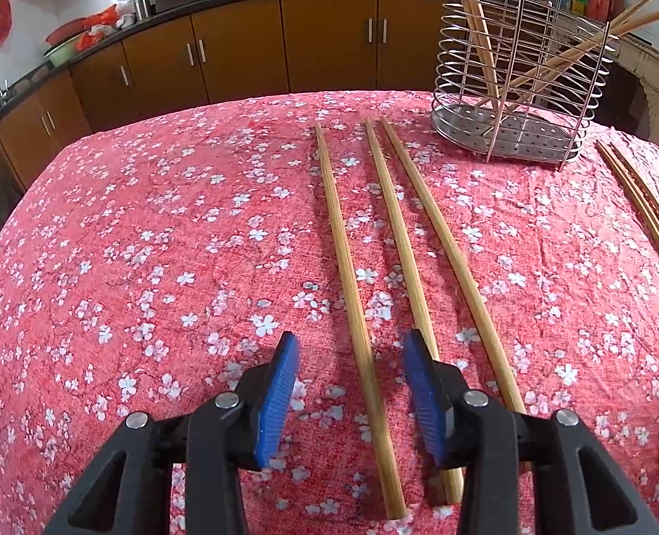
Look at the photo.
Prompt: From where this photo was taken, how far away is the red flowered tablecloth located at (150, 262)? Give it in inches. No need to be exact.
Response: ~6 inches

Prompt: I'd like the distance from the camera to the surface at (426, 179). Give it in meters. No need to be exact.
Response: ~0.19 meters

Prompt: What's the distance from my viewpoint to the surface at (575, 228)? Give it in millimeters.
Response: ~160 millimeters

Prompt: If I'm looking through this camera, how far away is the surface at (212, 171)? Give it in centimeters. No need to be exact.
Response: ~21 centimeters

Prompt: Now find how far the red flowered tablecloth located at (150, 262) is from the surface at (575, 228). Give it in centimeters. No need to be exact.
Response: ~27 centimeters

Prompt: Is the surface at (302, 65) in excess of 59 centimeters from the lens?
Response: yep

